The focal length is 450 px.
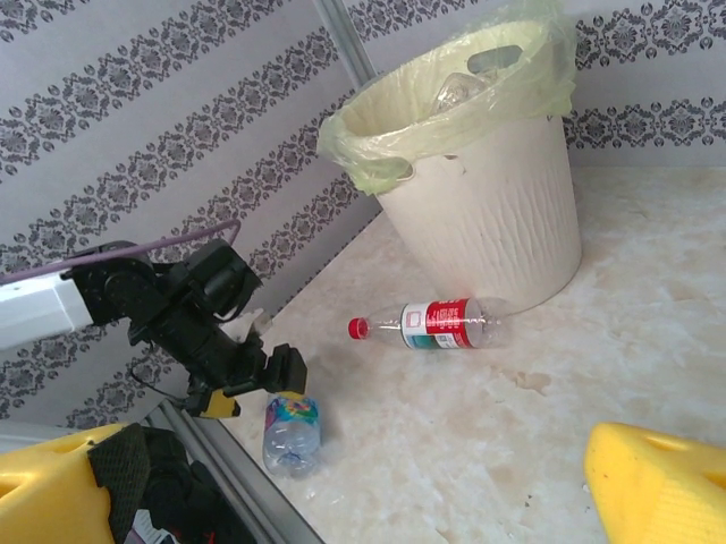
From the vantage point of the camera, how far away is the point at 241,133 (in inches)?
32.71

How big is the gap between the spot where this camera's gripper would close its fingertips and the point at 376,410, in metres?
0.510

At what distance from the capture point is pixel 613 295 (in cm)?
54.4

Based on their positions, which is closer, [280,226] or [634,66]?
[634,66]

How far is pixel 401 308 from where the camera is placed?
614mm

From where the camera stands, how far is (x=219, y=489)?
23.69 inches

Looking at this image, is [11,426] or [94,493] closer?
[94,493]

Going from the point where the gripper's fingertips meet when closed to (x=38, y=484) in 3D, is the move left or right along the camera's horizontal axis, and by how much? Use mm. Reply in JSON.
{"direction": "left", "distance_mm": 49}

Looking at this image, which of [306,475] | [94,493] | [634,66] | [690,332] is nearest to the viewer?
[94,493]

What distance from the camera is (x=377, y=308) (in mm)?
742

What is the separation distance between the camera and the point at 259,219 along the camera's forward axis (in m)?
0.887

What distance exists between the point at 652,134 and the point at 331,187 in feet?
1.949

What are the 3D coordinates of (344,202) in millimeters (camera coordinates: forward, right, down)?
(1005, -43, -168)

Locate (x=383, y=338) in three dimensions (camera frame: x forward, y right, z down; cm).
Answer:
(64.1, 3.0, 8.8)

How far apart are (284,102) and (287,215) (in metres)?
0.222

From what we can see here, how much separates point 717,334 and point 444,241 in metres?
0.296

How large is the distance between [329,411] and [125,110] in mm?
571

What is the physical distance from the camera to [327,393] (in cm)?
64.8

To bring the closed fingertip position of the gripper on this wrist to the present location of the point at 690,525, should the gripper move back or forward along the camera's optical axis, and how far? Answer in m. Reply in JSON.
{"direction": "back", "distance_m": 0.028}

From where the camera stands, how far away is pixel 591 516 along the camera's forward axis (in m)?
0.385

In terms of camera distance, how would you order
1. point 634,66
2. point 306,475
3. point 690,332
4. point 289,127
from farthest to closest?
point 289,127 > point 634,66 > point 306,475 > point 690,332

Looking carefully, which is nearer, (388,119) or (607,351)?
(607,351)

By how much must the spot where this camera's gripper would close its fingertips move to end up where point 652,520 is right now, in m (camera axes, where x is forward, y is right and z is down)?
(-0.020, 0.048, 0.005)

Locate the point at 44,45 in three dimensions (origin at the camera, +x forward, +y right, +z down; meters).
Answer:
(0.632, -0.456, -0.331)

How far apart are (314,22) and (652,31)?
591mm

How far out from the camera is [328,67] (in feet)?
3.002
